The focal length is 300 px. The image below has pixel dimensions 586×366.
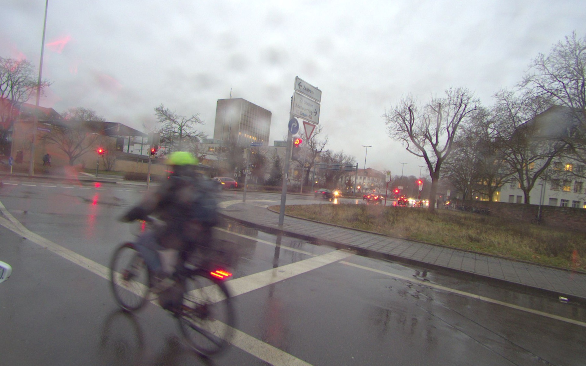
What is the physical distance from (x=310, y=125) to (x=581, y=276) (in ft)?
30.0

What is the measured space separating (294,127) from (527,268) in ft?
27.0

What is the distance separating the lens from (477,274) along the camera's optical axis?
23.3 feet

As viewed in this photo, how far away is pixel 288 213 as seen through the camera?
14.3 meters

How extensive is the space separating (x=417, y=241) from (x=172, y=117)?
50685mm

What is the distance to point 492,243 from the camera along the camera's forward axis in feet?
35.2

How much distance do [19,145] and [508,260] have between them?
53.6 feet

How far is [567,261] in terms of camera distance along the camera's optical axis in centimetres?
931

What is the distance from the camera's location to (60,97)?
10.8 metres

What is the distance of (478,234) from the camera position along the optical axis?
12.0m

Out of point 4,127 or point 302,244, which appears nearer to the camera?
point 302,244

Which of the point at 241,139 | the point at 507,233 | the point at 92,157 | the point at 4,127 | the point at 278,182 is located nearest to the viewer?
the point at 4,127

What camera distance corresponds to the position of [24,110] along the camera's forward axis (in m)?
12.6

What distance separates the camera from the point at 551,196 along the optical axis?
56.3m

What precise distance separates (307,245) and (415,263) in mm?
2898

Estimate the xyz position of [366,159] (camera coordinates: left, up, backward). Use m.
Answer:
(-17.32, 7.50, -72.79)

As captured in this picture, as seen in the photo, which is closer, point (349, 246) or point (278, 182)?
point (349, 246)

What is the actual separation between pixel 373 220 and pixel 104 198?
38.5ft

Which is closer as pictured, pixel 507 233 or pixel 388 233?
pixel 388 233

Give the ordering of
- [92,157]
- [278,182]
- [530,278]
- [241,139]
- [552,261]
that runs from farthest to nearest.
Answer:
[278,182]
[241,139]
[92,157]
[552,261]
[530,278]

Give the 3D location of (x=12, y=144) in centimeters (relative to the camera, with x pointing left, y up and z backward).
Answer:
(952, 153, -1019)

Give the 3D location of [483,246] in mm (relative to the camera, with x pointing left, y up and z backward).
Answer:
(-6554, -1841, -10435)

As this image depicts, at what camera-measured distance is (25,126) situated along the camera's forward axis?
10.4 metres
